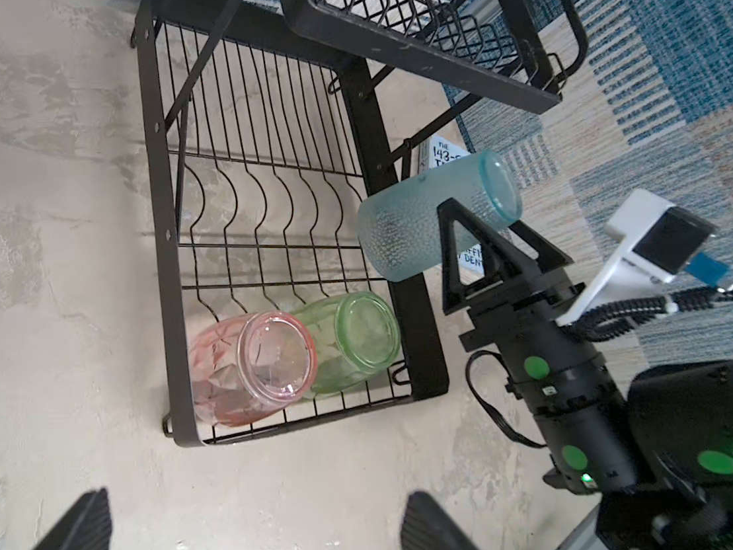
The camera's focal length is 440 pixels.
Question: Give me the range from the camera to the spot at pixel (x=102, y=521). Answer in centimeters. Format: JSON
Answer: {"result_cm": 8.1}

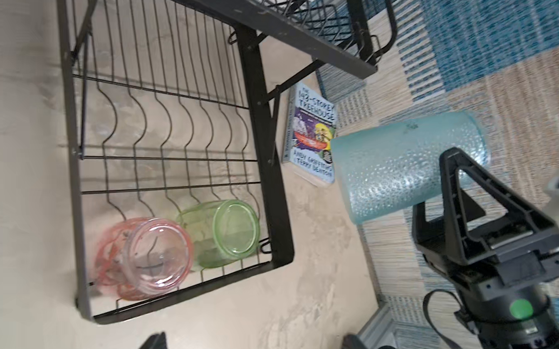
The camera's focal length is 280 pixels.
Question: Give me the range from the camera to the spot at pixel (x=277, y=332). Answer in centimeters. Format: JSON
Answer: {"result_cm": 45.6}

